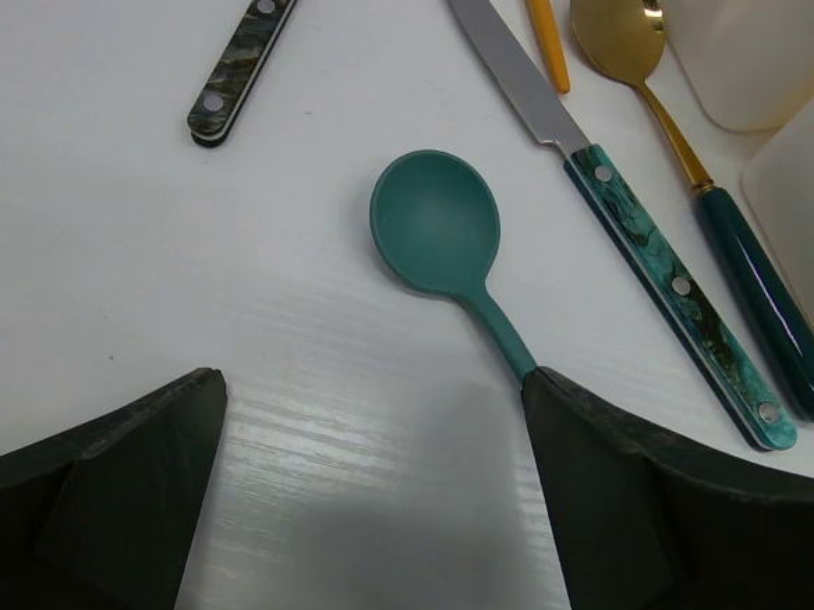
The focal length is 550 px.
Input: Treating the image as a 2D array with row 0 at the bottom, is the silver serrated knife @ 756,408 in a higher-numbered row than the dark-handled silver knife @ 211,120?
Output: no
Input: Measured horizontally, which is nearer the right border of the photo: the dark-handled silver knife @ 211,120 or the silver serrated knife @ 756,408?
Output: the silver serrated knife
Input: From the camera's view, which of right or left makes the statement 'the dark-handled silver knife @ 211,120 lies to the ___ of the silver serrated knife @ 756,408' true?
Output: left
